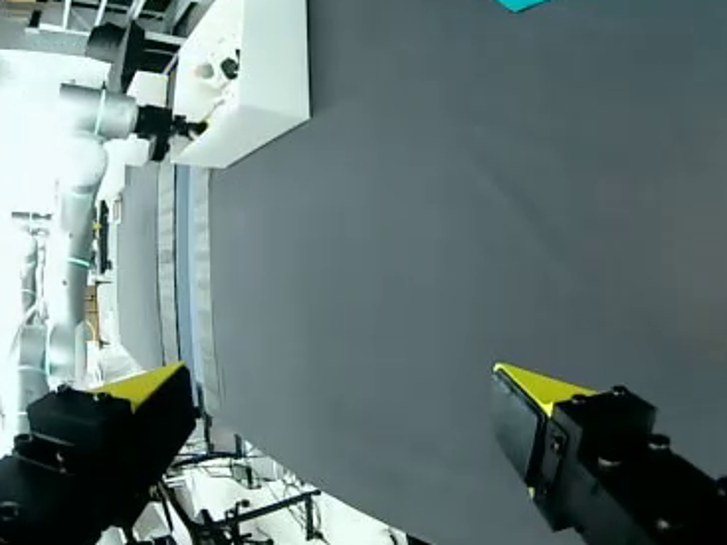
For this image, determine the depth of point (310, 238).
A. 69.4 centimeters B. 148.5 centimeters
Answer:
A
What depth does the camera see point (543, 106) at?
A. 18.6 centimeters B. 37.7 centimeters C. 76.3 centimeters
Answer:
B
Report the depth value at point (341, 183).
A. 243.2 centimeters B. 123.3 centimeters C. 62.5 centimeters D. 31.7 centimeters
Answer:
C
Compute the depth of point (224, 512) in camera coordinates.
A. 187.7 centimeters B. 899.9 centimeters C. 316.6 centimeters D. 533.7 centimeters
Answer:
C
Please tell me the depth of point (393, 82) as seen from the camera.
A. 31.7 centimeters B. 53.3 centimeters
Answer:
B
